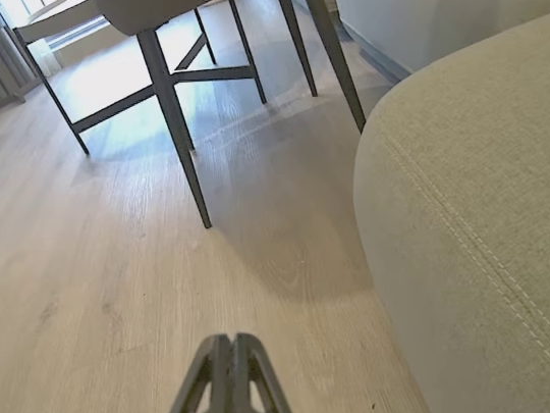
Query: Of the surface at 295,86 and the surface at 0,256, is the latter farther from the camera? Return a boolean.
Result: false
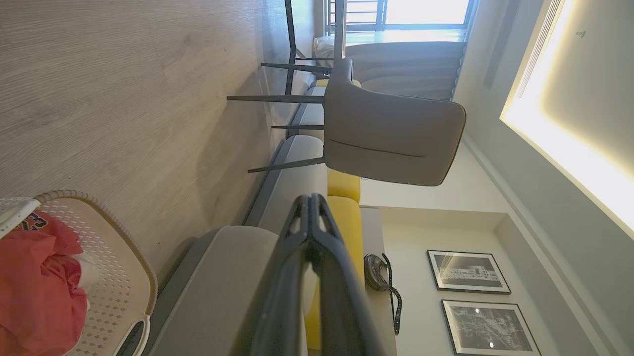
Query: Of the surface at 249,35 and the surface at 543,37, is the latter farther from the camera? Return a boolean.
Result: true
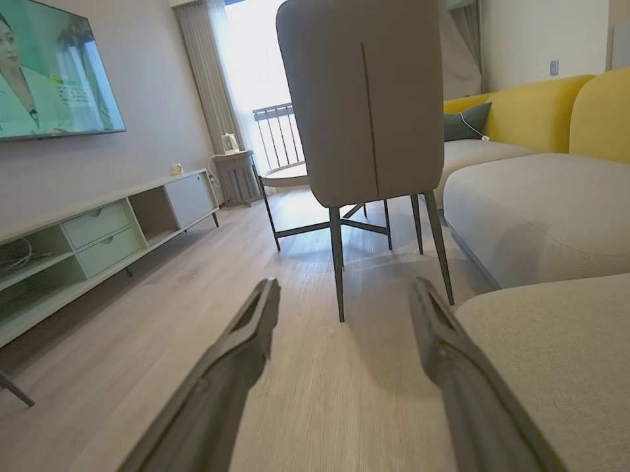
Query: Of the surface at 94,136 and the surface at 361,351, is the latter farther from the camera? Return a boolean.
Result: false
